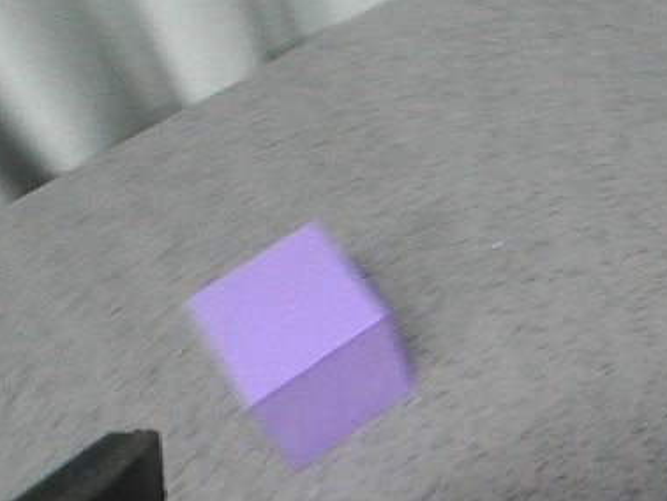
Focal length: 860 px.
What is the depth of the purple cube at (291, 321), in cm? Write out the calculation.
Real size ≈ 8.2 cm
Opposite edges: (249, 262), (364, 423)
Size in the image = √((364 - 249)² + (423 - 262)²) = 198 px
Distance = focal length · real size / size in the image = 860 · 8.2 / 198 = 35.6 cm
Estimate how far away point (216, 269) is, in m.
0.434
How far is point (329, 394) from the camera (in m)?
0.338
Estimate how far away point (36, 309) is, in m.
0.443
